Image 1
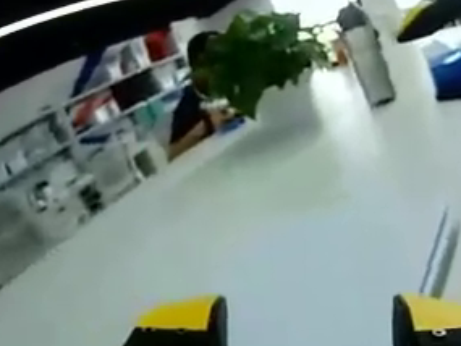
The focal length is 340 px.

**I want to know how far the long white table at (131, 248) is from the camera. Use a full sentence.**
From where the picture was taken, the long white table at (131, 248) is about 638 millimetres away.

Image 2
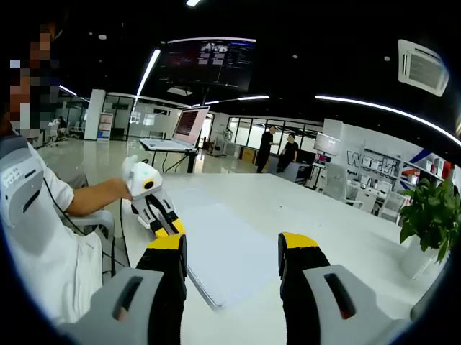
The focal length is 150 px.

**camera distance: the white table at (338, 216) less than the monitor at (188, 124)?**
Yes.

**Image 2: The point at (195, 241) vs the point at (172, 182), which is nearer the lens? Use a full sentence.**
Out of the point at (195, 241) and the point at (172, 182), closest to the camera is the point at (195, 241).

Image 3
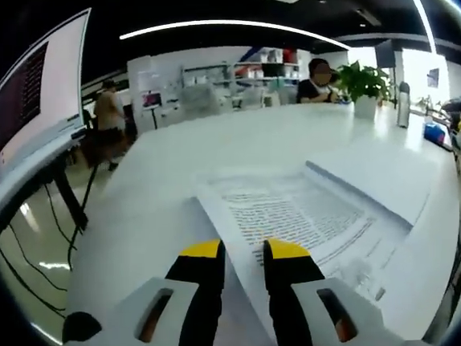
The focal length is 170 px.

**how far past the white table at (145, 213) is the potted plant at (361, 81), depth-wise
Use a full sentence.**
The potted plant at (361, 81) is farther from the camera than the white table at (145, 213) by 330 millimetres.

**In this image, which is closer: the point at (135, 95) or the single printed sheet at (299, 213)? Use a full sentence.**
Looking at the point at (135, 95) and the single printed sheet at (299, 213), what sits nearer the lens is the single printed sheet at (299, 213).

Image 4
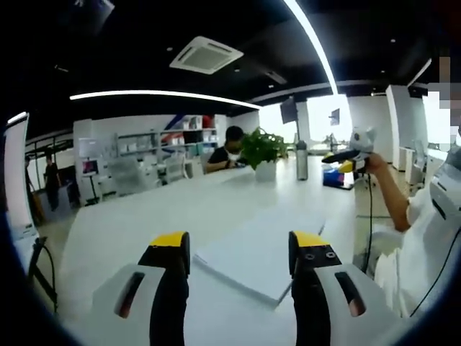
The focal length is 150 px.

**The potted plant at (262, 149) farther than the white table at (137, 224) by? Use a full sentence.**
Seen from the camera, the potted plant at (262, 149) lies further off than the white table at (137, 224) by about 422 millimetres.

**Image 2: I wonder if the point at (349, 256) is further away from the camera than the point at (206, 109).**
No.

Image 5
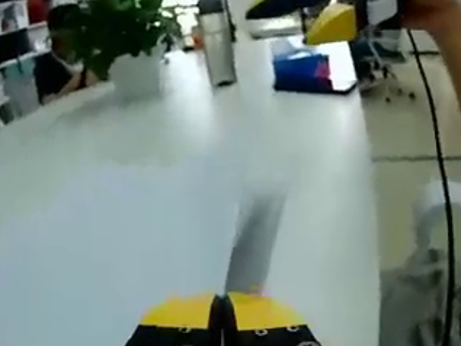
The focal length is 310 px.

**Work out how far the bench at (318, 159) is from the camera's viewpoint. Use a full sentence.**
The image puts the bench at (318, 159) at a depth of 339 millimetres.

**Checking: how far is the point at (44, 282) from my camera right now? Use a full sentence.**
The distance from the camera to the point at (44, 282) comes out to 214 millimetres.

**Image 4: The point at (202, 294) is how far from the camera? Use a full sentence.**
The point at (202, 294) is at a depth of 200 millimetres.

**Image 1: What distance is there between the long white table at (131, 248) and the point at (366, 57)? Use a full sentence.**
The distance from the long white table at (131, 248) to the point at (366, 57) is 629 millimetres.

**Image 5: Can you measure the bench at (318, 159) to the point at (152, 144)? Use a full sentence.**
Going straight from the bench at (318, 159) to the point at (152, 144) covers 255 millimetres.

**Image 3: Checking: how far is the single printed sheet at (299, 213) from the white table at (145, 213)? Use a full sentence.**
The distance separating the single printed sheet at (299, 213) and the white table at (145, 213) is roughly 222 millimetres.

